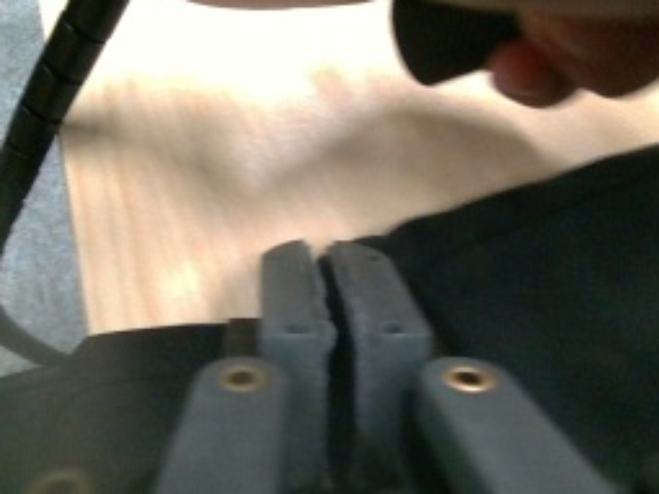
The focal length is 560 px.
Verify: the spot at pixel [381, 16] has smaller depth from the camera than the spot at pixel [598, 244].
no

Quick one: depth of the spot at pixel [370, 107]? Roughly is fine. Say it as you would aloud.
one hundred forty-nine millimetres

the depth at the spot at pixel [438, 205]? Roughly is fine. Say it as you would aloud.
one hundred twenty-one millimetres

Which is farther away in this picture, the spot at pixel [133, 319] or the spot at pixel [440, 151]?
the spot at pixel [440, 151]

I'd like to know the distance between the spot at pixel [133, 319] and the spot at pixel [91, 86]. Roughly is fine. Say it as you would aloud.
sixty-nine millimetres

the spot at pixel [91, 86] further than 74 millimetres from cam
yes

